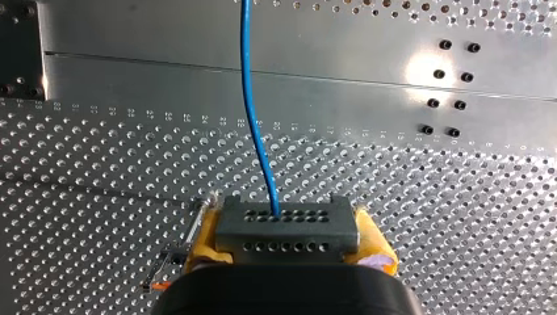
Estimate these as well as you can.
Work out how far point x=195, y=17 is from the camera's viewpoint.
[A] 82.4 cm
[B] 168.0 cm
[C] 40.4 cm
[C]

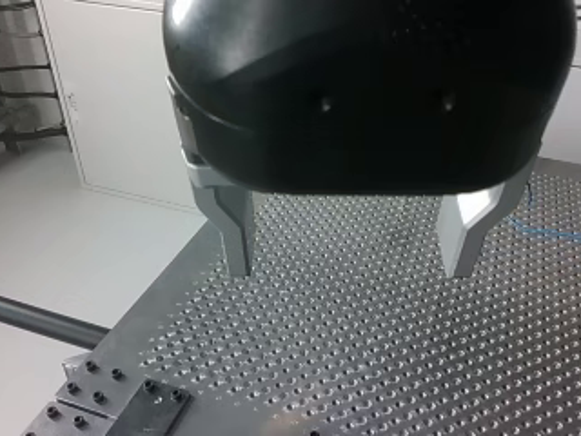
Work out how far point x=540, y=233 is from the camera's viewpoint.
[A] 78.3 cm
[B] 146.2 cm
[A]

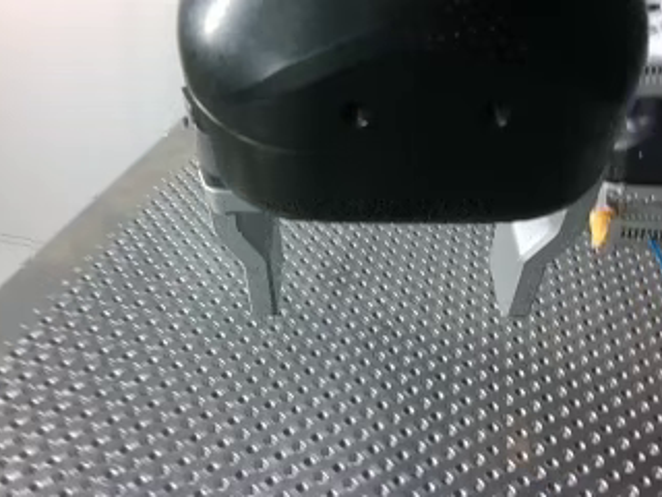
Work out how far point x=158, y=421 is from the camera's viewpoint.
[A] 111.2 cm
[B] 44.0 cm
[C] 176.9 cm
[D] 69.9 cm
[B]

